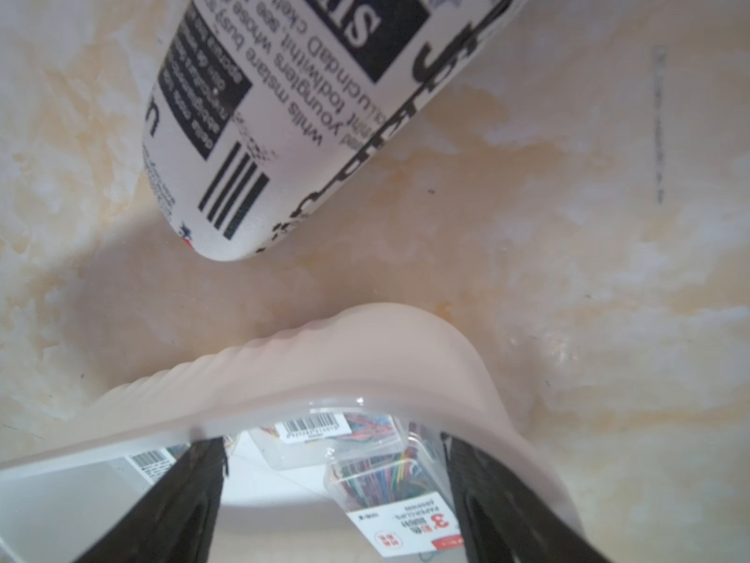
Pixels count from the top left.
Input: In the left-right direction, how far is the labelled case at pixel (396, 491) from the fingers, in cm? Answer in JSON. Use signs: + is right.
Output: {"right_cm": 3.0}
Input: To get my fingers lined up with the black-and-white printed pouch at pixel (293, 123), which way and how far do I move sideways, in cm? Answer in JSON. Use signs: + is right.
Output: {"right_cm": -1.1}
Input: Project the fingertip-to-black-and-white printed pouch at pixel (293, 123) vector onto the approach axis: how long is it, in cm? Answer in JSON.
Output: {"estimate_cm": 2.7}
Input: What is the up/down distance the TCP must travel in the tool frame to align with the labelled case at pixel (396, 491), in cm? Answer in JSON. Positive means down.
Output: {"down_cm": 6.9}
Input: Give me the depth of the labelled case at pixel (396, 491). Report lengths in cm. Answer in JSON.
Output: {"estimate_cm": 15.5}
